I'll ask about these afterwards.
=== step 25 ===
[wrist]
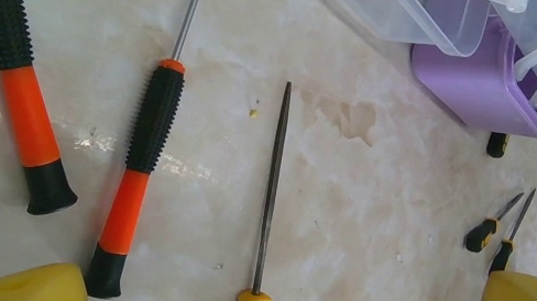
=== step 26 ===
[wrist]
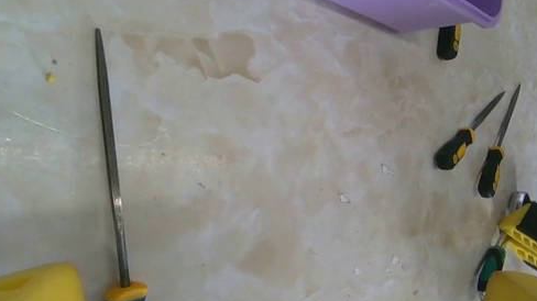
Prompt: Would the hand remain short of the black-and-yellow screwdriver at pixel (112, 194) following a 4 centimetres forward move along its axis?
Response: Yes.

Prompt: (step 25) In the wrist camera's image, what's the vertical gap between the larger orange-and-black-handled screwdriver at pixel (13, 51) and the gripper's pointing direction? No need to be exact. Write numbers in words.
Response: Four centimetres up.

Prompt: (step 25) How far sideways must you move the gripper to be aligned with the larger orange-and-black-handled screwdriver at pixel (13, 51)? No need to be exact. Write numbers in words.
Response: Eight centimetres to the left.

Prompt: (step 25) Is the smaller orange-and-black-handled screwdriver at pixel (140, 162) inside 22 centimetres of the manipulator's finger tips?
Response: Yes.

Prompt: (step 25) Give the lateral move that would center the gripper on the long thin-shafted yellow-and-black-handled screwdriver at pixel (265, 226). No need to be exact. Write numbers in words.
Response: One centimetre to the left.

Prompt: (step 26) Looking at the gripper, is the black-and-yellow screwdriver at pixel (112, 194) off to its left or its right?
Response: Left.

